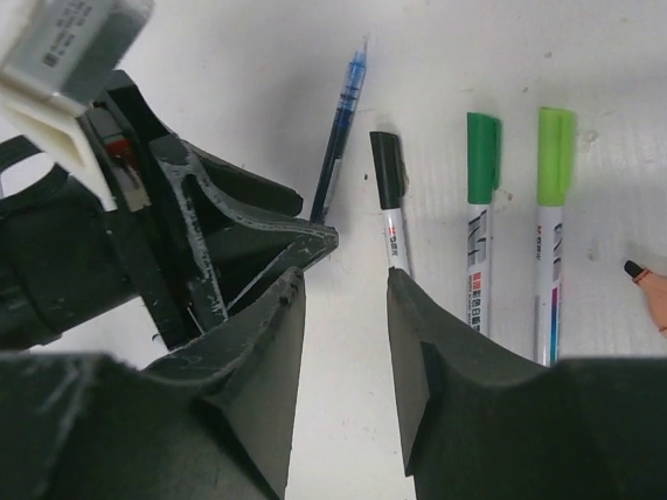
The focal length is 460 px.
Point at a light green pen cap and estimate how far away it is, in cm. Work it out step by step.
Pixel: (555, 123)
Edge pixels: (555, 206), (557, 109)
Size in the image = √((557 - 555)² + (206 - 109)²) = 97 px
Actual size ≈ 4.0 cm
Depth = focal length · actual size / size in the image = 460 · 4.0 / 97 = 19.0 cm
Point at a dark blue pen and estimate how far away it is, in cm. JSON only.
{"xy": [358, 66], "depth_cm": 24.8}
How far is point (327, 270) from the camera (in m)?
0.280
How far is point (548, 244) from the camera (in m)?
0.193
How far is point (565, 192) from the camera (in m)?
0.189
